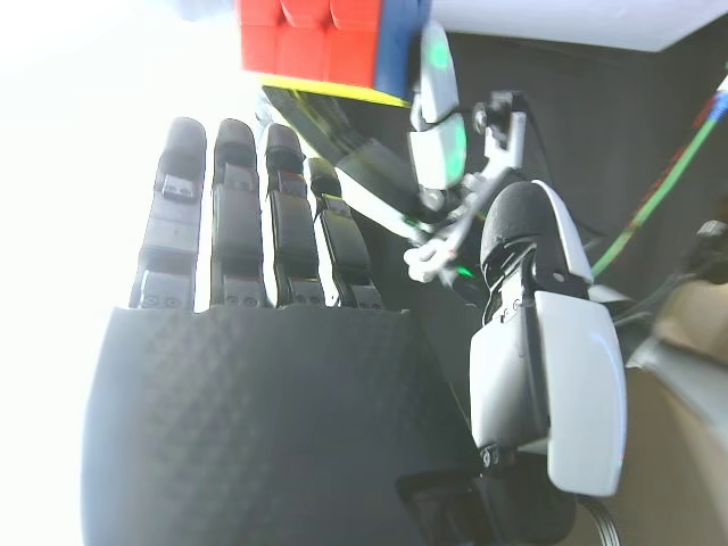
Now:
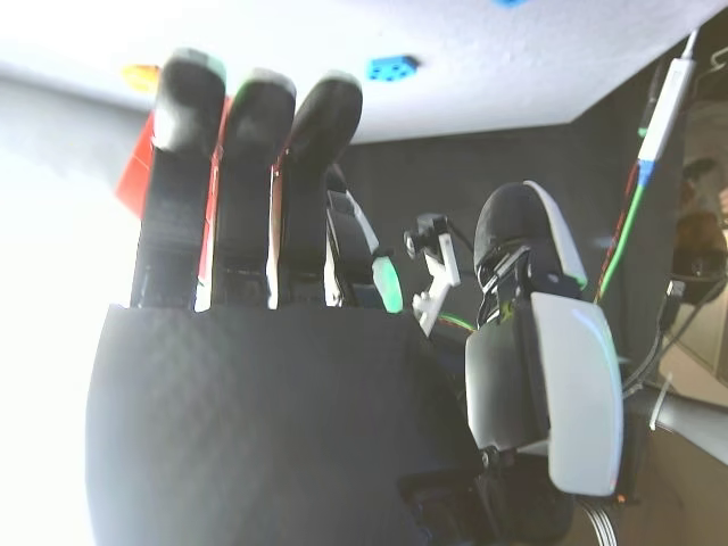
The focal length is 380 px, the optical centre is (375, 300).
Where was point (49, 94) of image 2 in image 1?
out of view
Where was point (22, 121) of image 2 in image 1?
out of view
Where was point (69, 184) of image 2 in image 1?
out of view
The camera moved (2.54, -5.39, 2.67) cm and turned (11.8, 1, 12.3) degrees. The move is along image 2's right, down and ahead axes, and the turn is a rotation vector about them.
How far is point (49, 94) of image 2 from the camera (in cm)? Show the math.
In image 1: out of view, so can't triangulate
Estimated depth ≈ 36.3 cm
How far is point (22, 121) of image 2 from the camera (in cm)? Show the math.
In image 1: out of view, so can't triangulate
Estimated depth ≈ 34.1 cm
